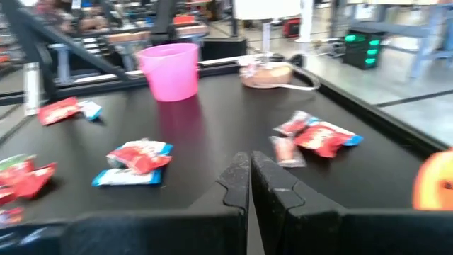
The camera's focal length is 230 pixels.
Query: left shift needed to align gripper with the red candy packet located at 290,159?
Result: no
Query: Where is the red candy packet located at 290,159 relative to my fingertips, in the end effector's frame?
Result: right 87 millimetres, down 112 millimetres, forward 210 millimetres
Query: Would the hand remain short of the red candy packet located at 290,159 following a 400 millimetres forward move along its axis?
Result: no
